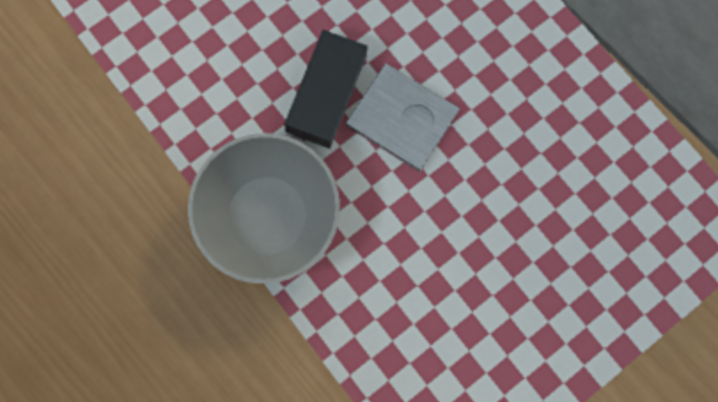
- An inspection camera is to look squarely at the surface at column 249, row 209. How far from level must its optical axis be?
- 89 degrees.
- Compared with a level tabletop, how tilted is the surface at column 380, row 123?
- 0 degrees.
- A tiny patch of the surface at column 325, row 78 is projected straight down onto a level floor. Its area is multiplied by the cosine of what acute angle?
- 0 degrees.
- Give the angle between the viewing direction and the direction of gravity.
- 10 degrees.
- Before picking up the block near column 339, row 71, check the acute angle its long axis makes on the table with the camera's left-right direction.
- 69 degrees.
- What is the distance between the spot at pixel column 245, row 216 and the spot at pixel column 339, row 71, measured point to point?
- 13 cm.
